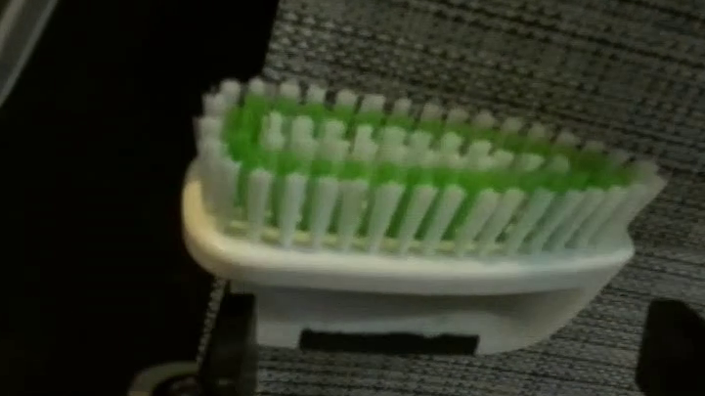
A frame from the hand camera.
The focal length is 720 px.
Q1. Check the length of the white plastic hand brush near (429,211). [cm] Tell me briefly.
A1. Best guess, 10.1 centimetres.

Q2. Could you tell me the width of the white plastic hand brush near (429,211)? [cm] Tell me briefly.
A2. Probably around 5.5 centimetres.

